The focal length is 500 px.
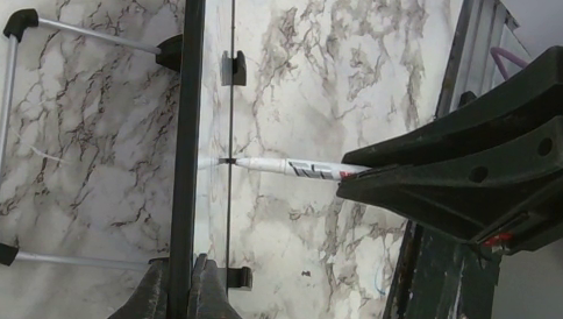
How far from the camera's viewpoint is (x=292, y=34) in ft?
1.570

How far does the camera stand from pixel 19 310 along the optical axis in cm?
25.0

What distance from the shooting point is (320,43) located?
50.1cm

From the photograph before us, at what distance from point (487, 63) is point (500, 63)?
0.027 m

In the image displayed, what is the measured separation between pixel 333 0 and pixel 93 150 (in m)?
0.322

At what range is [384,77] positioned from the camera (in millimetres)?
558

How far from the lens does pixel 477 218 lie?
0.921 ft

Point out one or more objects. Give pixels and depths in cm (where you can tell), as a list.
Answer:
- wire stand (2, 144)
- board (186, 86): 13.3 cm
- marker (290, 168): 30.1 cm

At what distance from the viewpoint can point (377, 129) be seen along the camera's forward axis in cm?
52.2

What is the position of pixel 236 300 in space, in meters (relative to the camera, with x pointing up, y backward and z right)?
(-0.099, -0.347, -0.032)

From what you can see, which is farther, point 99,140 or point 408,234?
point 408,234

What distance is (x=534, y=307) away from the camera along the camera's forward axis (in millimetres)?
620

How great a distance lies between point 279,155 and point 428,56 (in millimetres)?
298

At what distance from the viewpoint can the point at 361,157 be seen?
0.973 feet

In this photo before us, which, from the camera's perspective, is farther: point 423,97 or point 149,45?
point 423,97

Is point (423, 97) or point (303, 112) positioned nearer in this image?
point (303, 112)

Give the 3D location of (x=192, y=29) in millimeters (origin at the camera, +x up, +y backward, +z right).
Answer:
(35, -138, -25)

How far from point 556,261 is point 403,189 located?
51.2 cm
